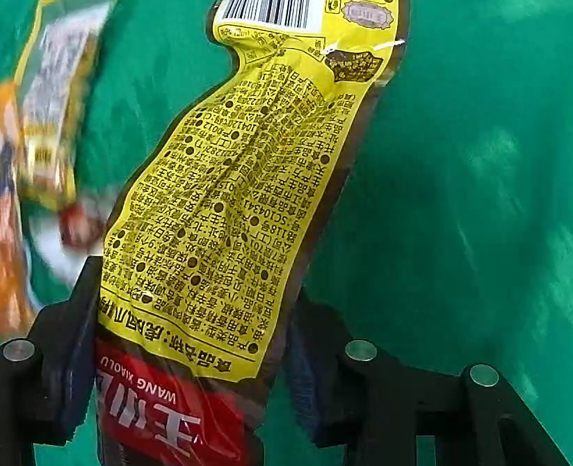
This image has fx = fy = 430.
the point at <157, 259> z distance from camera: 9.0cm
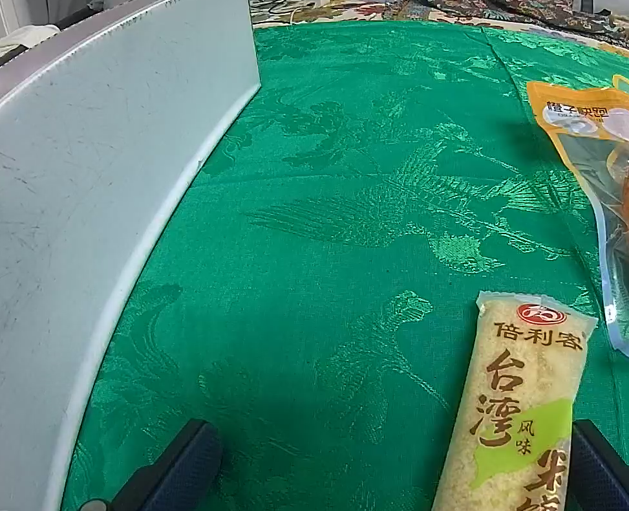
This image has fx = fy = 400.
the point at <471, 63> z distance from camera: 29.7cm
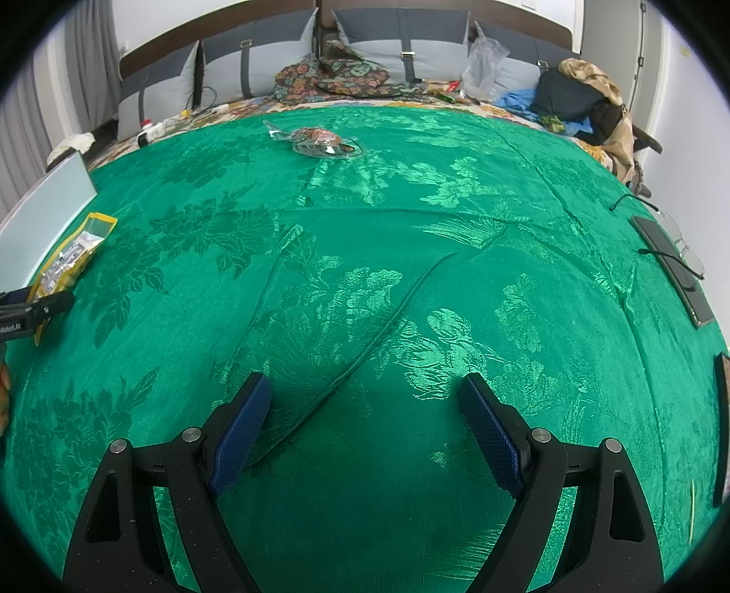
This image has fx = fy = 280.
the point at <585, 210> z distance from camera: 21.0cm
